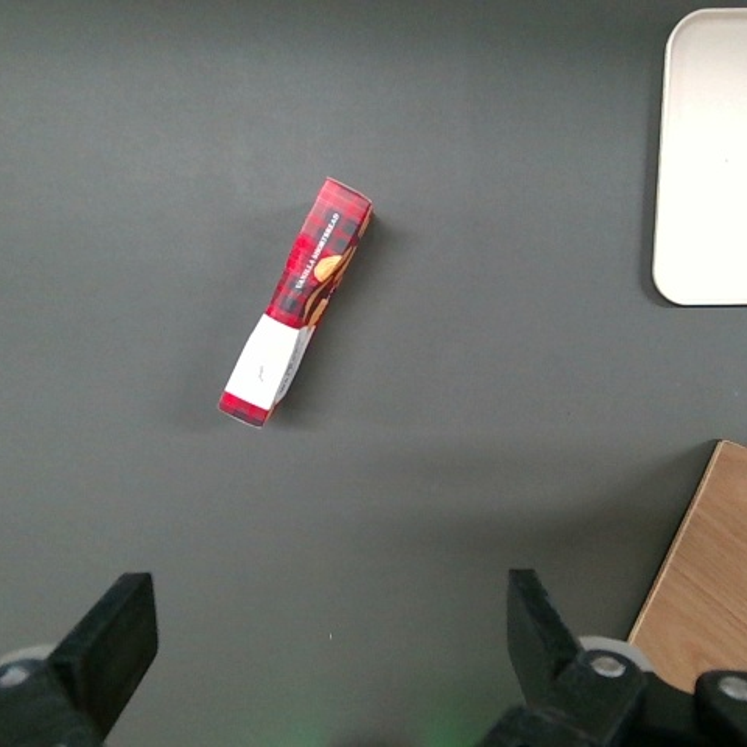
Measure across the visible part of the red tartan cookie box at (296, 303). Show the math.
Physical span ≈ 20.4 cm
Edge pixels: (241, 421), (351, 190)
Span in pixels = √((351 − 241)² + (421 − 190)²) = 256 px
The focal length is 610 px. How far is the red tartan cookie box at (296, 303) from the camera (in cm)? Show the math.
Distance from the camera = focal length × physical span ÷ span in pixels = 610 × 20.4 ÷ 256 = 48.6 cm
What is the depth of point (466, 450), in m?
0.613
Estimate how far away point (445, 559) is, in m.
0.630
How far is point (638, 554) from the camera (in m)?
0.630
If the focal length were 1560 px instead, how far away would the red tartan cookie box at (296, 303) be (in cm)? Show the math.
Distance from the camera = focal length × physical span ÷ span in pixels = 1560 × 20.4 ÷ 256 = 124.3 cm
